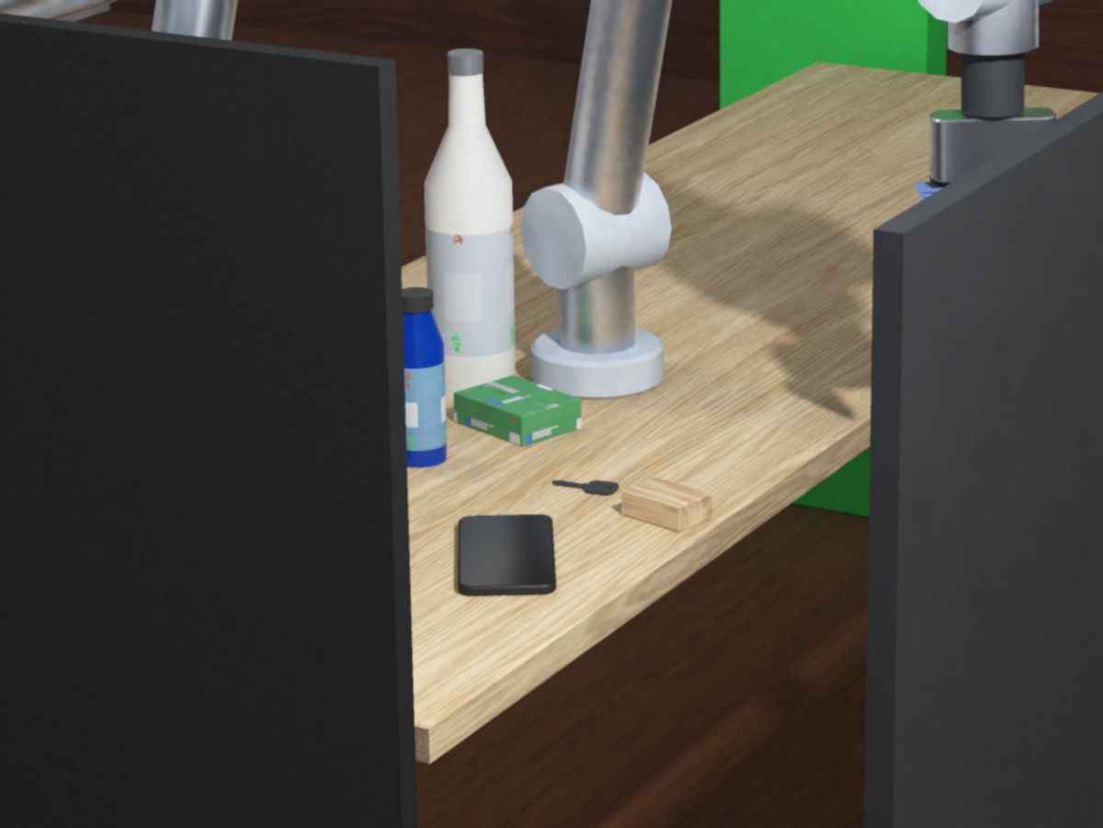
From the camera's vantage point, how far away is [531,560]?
107.55 inches

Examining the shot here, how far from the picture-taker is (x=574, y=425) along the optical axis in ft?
9.965

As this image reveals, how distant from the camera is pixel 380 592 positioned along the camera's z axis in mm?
2379

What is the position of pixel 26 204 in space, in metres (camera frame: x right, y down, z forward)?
(-0.357, -0.142, 2.431)

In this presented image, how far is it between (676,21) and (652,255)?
366.9 centimetres

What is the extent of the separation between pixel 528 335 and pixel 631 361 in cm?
20.5

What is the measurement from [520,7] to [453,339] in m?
3.862

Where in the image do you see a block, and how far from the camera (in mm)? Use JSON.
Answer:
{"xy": [666, 504], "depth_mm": 2807}

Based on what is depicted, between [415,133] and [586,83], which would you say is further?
[415,133]

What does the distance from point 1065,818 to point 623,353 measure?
0.711 metres

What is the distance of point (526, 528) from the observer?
279.7 centimetres

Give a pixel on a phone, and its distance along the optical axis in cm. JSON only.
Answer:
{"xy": [506, 555], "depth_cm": 274.3}

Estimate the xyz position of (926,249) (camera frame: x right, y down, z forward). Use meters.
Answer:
(0.231, -0.101, 2.195)

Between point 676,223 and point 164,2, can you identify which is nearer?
point 164,2

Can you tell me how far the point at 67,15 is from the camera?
9.649ft

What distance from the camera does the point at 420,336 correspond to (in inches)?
115.13

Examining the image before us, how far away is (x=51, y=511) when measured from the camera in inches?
98.46

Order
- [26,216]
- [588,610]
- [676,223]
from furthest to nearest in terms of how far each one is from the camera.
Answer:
[676,223] > [588,610] > [26,216]

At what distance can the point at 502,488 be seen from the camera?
290.8 centimetres
